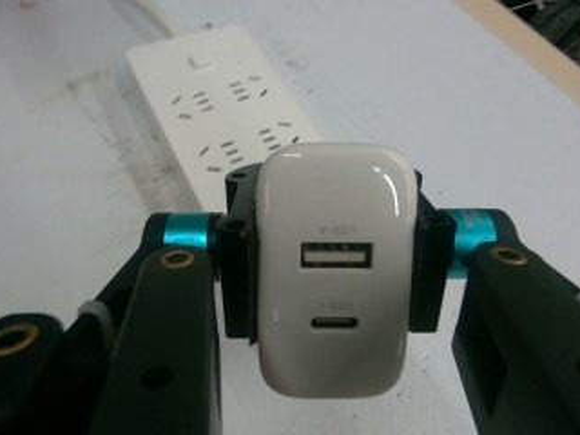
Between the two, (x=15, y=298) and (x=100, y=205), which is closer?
(x=15, y=298)

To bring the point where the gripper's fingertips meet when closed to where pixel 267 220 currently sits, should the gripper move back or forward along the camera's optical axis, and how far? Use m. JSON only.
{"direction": "back", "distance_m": 0.025}

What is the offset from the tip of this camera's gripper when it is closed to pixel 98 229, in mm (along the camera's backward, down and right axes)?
(-114, 0, -119)

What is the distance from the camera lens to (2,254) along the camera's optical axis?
0.21 m

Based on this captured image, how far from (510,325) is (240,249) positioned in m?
0.05

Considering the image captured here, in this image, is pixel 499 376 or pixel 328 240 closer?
pixel 499 376

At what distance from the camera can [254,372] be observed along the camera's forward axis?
0.20 meters

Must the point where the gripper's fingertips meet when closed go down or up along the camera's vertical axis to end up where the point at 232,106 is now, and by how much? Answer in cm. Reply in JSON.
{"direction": "up", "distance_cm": 7.6}

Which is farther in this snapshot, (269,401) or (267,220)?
(269,401)

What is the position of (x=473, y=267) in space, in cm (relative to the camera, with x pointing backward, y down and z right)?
(-7.7, 1.0, 3.6)

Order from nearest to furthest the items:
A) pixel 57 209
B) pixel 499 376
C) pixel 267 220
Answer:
pixel 499 376 < pixel 267 220 < pixel 57 209

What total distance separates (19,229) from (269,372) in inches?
7.66

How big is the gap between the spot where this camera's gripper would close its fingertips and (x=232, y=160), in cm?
12.9

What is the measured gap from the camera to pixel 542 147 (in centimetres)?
31.8

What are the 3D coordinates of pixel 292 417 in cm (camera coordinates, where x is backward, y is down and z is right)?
(-19.6, 10.0, 0.1)

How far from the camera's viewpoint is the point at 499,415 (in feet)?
0.21

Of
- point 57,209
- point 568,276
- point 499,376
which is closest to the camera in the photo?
point 499,376

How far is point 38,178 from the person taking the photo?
0.771 feet

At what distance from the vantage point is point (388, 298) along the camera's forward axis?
9.0cm

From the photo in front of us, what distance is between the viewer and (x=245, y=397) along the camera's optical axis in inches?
7.75

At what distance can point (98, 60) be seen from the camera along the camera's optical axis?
0.939 feet

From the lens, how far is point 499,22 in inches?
15.75

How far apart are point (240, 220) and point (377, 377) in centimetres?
5.0

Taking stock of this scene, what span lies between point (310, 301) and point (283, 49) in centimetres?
28.1

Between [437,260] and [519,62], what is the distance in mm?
366

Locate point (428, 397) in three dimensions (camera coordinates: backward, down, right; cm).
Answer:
(-21.1, 9.7, 7.4)

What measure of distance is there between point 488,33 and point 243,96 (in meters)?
0.28
